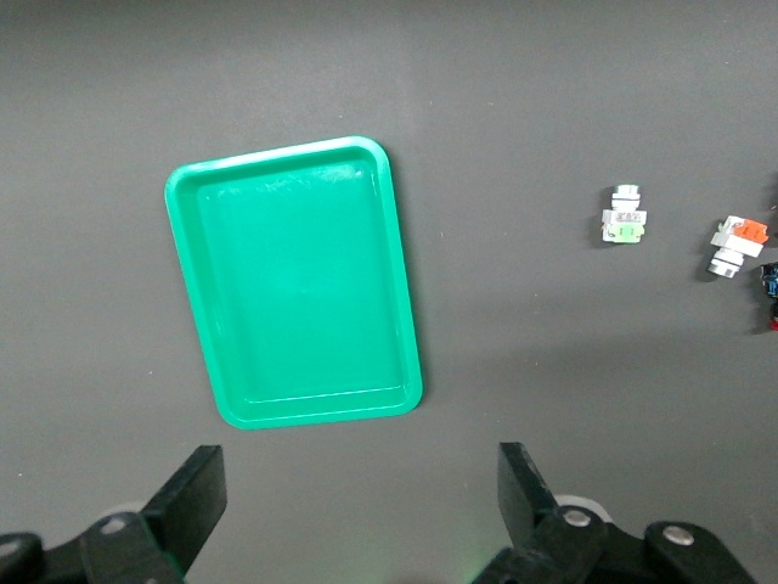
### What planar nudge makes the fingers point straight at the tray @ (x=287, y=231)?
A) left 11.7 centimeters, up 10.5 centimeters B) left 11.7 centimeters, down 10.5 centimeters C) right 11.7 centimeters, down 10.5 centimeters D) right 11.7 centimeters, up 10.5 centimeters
A) left 11.7 centimeters, up 10.5 centimeters

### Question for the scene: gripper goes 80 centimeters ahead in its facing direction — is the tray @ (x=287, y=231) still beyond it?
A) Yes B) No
B) No

